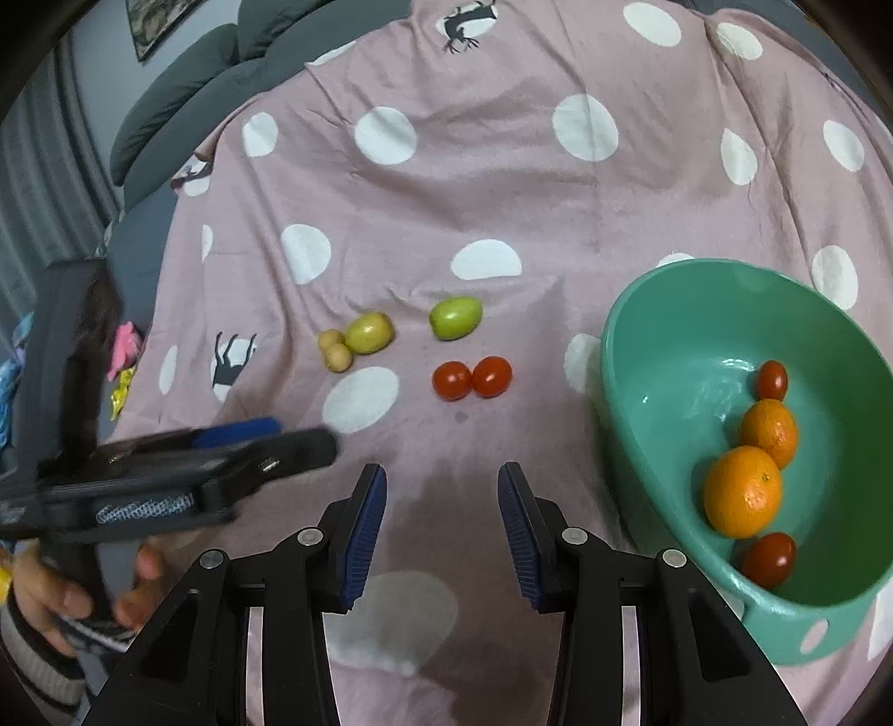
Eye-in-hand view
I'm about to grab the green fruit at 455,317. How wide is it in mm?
47
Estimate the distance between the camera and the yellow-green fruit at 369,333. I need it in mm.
295
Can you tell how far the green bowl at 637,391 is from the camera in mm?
181
